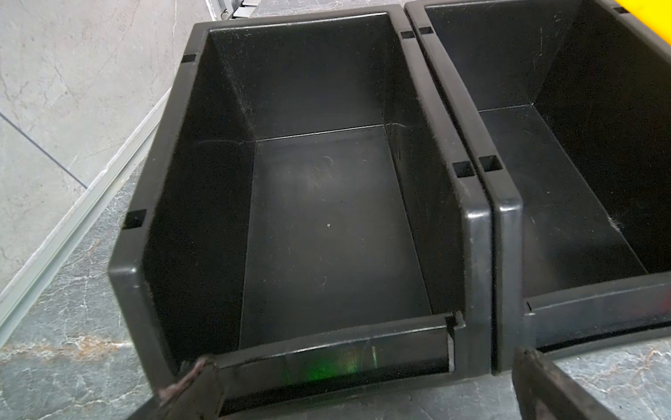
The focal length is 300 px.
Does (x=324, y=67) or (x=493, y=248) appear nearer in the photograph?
(x=493, y=248)

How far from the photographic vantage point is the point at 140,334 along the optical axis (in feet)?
0.34

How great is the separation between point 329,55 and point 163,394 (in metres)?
0.18

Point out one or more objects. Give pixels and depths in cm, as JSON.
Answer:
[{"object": "outer black bin", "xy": [159, 136], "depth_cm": 13.1}]

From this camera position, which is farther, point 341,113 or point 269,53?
point 341,113

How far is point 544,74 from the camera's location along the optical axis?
0.679 feet

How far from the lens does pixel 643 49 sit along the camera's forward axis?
0.13 meters

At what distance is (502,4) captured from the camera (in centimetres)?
17.0

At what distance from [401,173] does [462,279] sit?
10.2 cm

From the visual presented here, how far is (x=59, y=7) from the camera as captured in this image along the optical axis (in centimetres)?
26.3

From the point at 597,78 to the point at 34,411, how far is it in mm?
339

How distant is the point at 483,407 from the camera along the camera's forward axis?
129 millimetres

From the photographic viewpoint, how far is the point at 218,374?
10.2 cm

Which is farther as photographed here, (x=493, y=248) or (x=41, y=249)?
(x=41, y=249)

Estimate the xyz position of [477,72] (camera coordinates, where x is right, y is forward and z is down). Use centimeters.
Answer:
(10.3, 20.4, -9.2)

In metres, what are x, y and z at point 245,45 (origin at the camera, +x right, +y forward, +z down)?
(-0.052, 0.184, -0.091)

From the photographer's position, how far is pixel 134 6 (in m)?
0.32

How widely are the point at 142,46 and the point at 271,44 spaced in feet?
0.76
